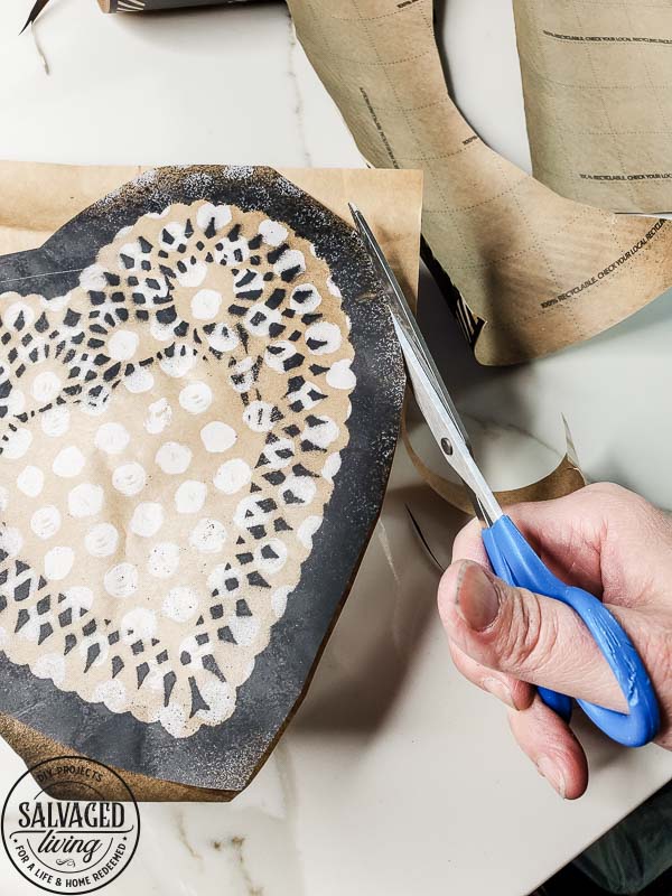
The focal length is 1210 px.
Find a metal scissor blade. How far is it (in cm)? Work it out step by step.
Pixel: (430, 383)
Edge pixels: (354, 206), (491, 524)
Apparent size = √((491 - 354)² + (524 - 206)²) = 346 px
Real size ≈ 11.8 cm
Distance = focal length · real size / apparent size = 1210 · 11.8 / 346 = 41.3 cm
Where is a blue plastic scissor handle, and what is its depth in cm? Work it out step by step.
Pixel: (597, 624)
Edge pixels: (496, 521), (651, 738)
Apparent size = √((651 - 496)² + (738 - 521)²) = 267 px
Real size ≈ 7.9 cm
Distance = focal length · real size / apparent size = 1210 · 7.9 / 267 = 35.8 cm
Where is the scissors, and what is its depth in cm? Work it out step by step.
Pixel: (511, 540)
Edge pixels: (354, 208), (641, 742)
Apparent size = √((641 - 354)² + (742 - 208)²) = 606 px
Real size ≈ 19.1 cm
Distance = focal length · real size / apparent size = 1210 · 19.1 / 606 = 38.1 cm
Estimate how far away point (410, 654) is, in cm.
43.4
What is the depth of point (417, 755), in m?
0.423
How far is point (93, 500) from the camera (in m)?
0.424
